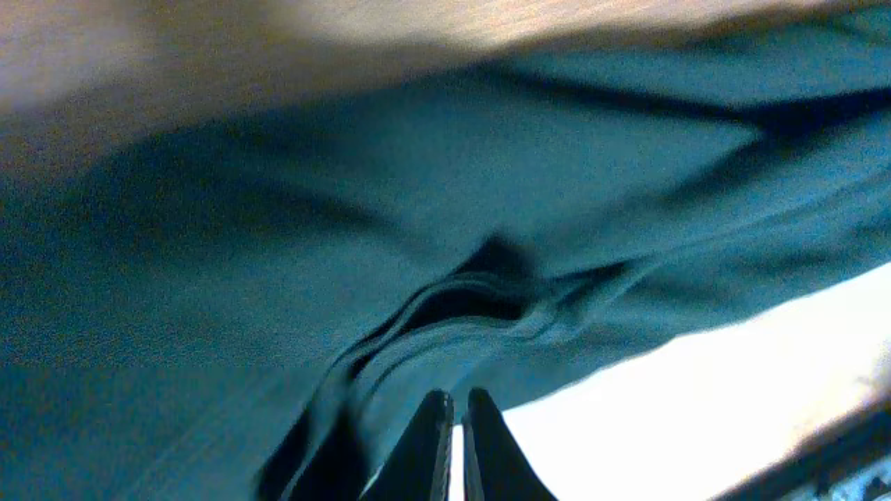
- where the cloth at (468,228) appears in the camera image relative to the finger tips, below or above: above
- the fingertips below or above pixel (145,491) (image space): above
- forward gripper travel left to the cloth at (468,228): 10 centimetres
